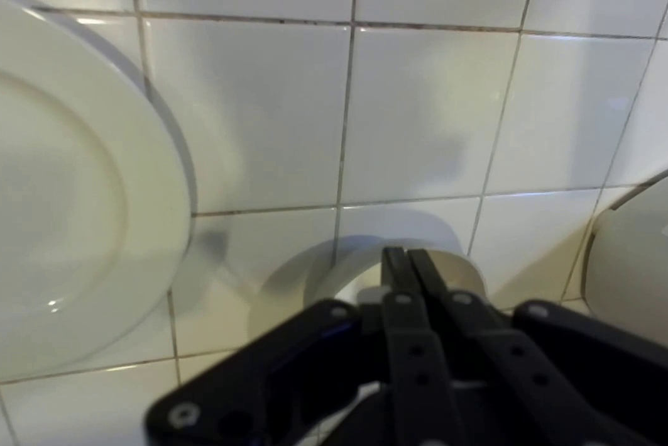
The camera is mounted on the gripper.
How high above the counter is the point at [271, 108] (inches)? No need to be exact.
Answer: 0 inches
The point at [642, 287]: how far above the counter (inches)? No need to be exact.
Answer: 2 inches
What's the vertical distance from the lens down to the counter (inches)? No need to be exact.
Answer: 10 inches
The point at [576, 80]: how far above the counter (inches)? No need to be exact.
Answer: 0 inches
